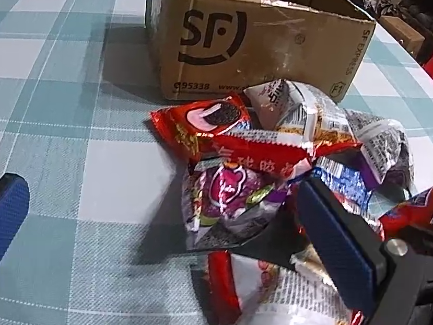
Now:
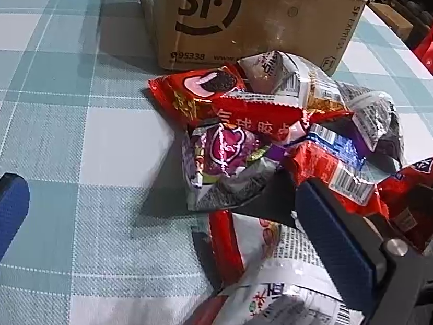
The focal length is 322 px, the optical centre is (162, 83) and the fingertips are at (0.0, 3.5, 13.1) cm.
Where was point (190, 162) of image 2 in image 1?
[187, 205]
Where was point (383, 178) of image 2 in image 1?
[387, 210]
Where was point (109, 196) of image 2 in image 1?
[108, 233]
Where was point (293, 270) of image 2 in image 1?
[289, 316]
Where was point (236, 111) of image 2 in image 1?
[238, 148]
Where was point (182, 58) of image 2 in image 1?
[186, 88]
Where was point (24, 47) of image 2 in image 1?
[27, 75]
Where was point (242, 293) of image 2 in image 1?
out of view
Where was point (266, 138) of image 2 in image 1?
[269, 177]
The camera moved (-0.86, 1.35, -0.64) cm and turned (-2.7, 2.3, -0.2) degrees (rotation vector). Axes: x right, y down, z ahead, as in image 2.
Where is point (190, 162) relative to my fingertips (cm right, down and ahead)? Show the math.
In image 1: (187, 205)
Lens distortion: too large to triangulate
Estimated depth ~ 17.2 cm
Right of the camera = (x - centre x) * depth / focal length = (190 - 162) * 17.2 / 322 = 1.5 cm
Down from the camera = (y - centre y) * depth / focal length = (162 - 83) * 17.2 / 322 = 4.2 cm
Offset = (right, down, depth) - fingertips = (1.5, 4.2, 17.2) - (0.0, 3.5, 13.1) = (1.5, 0.7, 4.1) cm
Between the fingers? no
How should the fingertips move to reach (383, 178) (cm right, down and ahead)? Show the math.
In image 1: (387, 210)
Lens distortion: too large to triangulate
Estimated depth ~ 22.7 cm
Right of the camera ~ 19.7 cm
Down from the camera ~ 8.5 cm
Offset = (right, down, depth) - fingertips = (19.7, 8.5, 22.7) - (0.0, 3.5, 13.1) = (19.7, 5.0, 9.6) cm
Between the fingers? no
